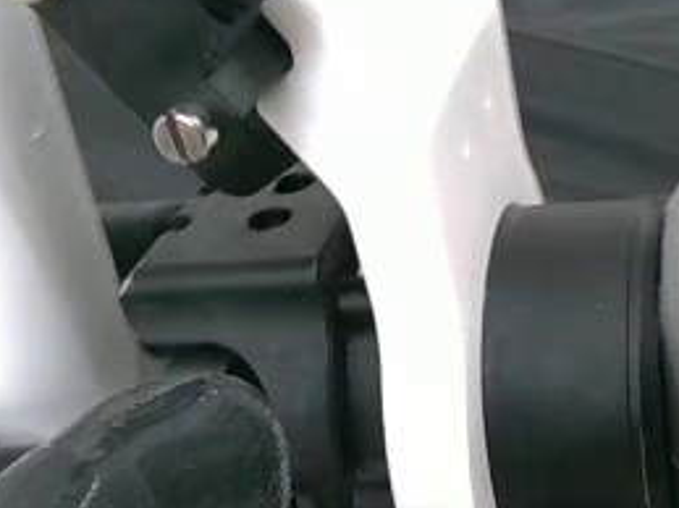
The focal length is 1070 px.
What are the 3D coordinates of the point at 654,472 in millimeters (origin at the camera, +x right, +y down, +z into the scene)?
(36, 25, 118)

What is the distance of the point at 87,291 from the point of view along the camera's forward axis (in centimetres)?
14.2

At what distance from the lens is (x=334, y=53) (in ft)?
0.369

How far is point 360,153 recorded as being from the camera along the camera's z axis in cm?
11.3

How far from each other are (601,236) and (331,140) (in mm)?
34

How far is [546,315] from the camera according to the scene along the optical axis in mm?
119

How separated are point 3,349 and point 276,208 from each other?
0.125 ft

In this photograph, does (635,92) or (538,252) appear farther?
(635,92)

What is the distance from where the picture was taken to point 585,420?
0.381ft

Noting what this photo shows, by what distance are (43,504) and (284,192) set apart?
0.075 meters

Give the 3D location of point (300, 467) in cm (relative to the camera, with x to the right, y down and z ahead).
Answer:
(-0.5, 2.6, 12.9)

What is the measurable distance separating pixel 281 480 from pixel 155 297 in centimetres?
4.2

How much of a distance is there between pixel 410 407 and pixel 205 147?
0.117 feet

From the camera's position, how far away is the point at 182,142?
0.118m

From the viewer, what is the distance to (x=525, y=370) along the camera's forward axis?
118 millimetres

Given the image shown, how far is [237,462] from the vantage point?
0.302 ft

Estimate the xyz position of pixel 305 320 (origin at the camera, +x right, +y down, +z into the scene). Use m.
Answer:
(-0.004, 0.008, 0.126)

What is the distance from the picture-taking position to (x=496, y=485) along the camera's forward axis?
4.79 inches

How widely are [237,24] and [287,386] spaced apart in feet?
0.147

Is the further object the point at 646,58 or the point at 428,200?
the point at 646,58

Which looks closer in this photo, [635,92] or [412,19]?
[412,19]
